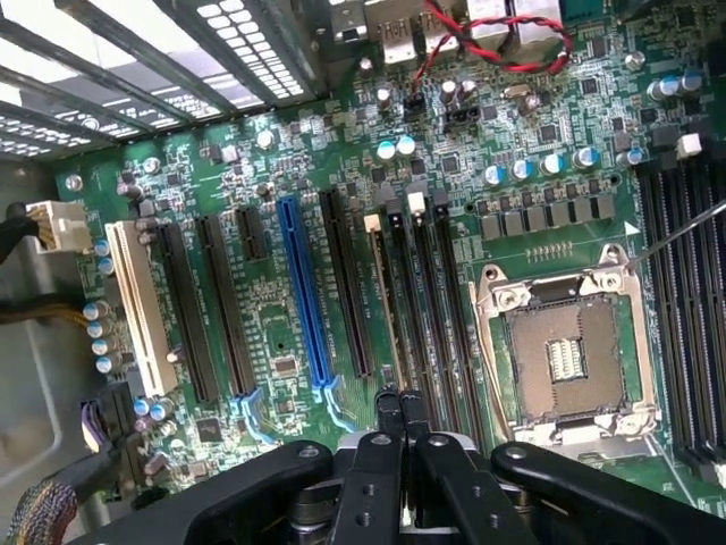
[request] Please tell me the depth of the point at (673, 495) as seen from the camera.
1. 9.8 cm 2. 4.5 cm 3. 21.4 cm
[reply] 3
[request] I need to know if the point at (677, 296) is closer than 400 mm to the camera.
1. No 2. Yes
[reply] 2
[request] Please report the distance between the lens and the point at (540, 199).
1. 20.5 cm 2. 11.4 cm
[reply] 1
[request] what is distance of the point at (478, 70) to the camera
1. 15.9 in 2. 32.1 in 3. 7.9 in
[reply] 3
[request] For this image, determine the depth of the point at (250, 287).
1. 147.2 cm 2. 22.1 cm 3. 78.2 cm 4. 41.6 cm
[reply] 2
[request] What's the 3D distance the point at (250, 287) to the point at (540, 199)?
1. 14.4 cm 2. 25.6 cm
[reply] 1
